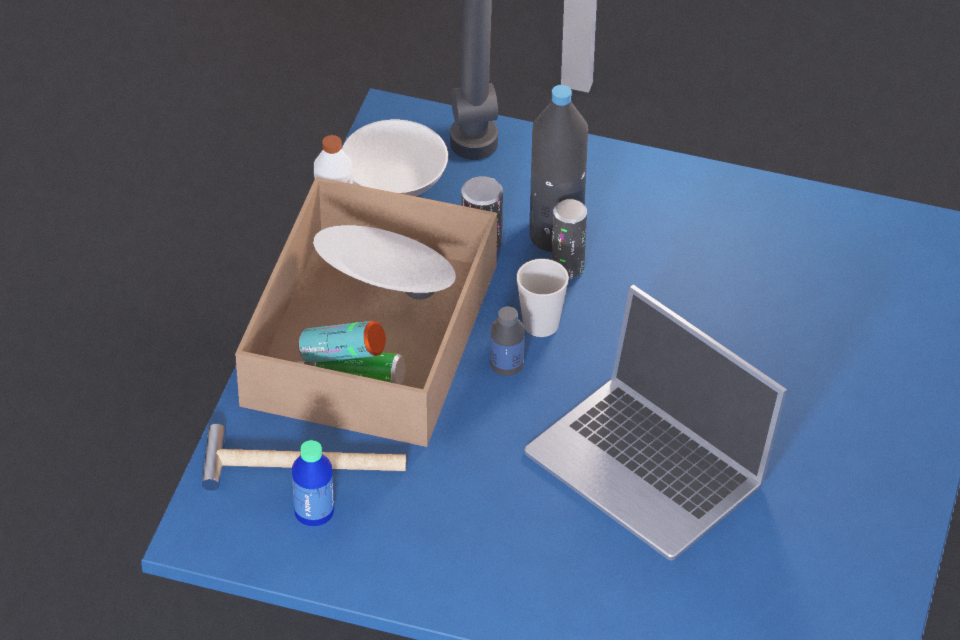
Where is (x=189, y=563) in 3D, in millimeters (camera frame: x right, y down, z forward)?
(-426, 357, 4330)

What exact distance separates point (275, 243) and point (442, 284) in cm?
115.5

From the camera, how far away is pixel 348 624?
505.9 centimetres

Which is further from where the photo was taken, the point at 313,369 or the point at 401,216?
the point at 401,216

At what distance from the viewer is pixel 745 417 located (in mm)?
4393

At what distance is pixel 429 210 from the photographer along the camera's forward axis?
15.405ft

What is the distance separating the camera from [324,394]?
4.468 metres

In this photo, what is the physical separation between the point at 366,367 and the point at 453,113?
0.591 meters

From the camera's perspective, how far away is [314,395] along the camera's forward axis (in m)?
4.476

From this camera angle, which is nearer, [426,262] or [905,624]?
[905,624]

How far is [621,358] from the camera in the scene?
4536 mm

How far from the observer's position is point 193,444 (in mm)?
5336

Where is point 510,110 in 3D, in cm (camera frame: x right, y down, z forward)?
(6.1, -42.2, 595.5)

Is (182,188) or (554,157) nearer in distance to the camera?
(554,157)

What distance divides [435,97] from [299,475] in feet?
5.934

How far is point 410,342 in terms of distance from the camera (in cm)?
463.4

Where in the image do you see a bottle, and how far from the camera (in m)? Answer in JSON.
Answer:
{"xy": [312, 486], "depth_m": 4.315}

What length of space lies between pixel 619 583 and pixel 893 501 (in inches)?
17.51
